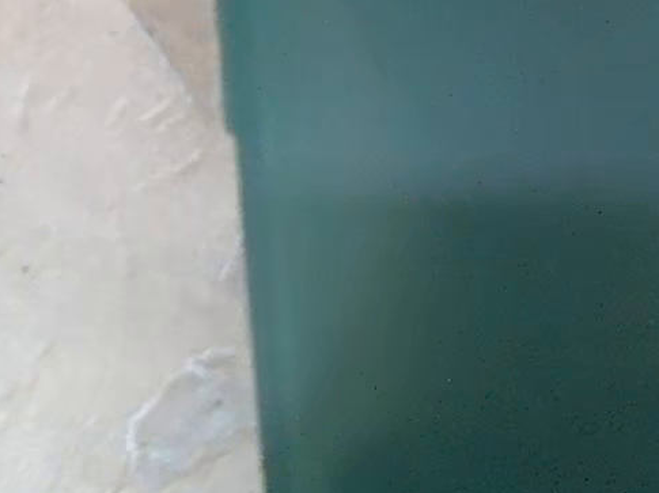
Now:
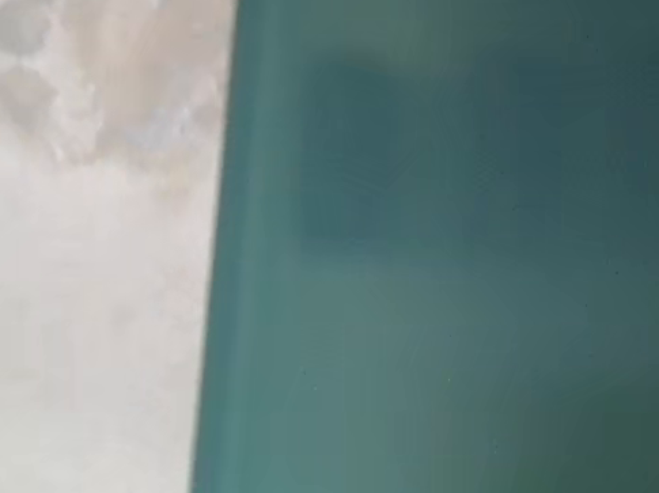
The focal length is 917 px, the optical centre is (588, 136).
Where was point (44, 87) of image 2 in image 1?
out of view
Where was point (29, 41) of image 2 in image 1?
out of view
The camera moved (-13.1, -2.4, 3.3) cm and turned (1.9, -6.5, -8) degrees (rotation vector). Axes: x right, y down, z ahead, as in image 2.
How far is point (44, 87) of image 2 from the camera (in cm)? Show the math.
Same point in image 1: out of view, so can't triangulate
Estimated depth ≈ 15.6 cm
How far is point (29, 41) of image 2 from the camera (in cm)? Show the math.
Same point in image 1: out of view, so can't triangulate
Estimated depth ≈ 15.9 cm
